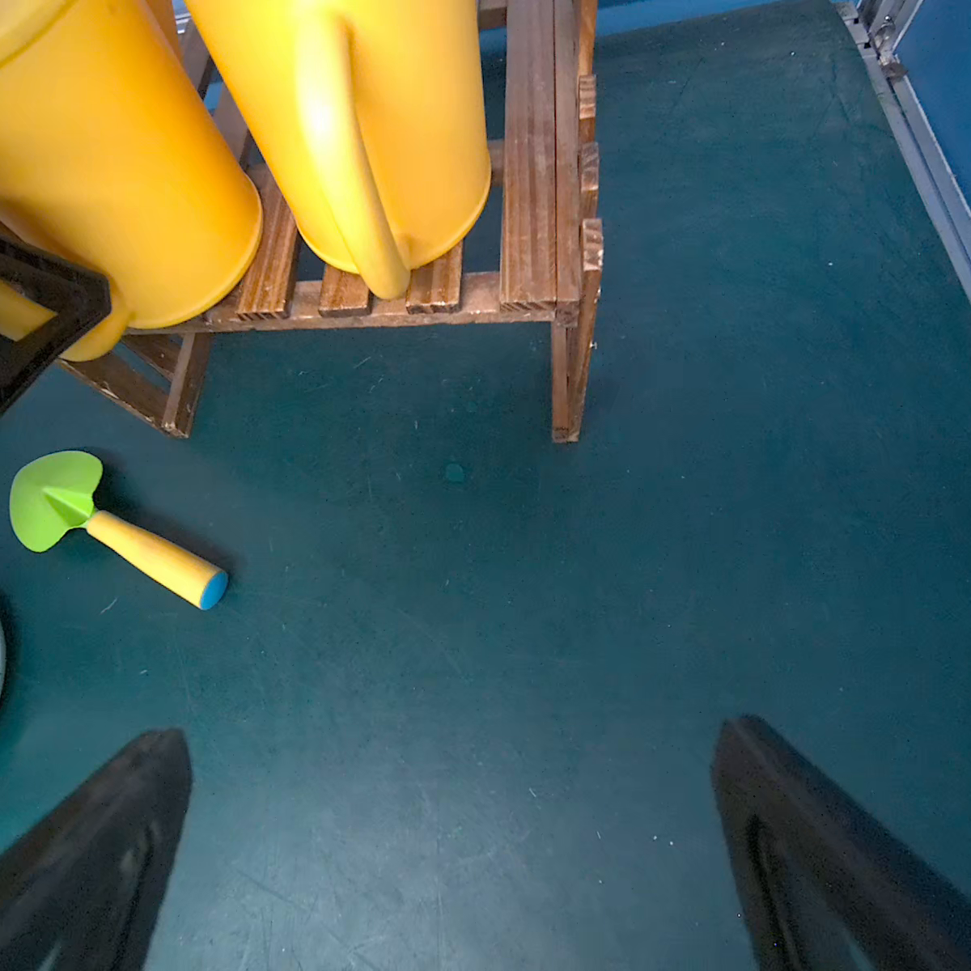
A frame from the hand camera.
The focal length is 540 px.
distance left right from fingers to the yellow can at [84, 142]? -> 115 mm left
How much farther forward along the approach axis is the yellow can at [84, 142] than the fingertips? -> roughly 142 mm
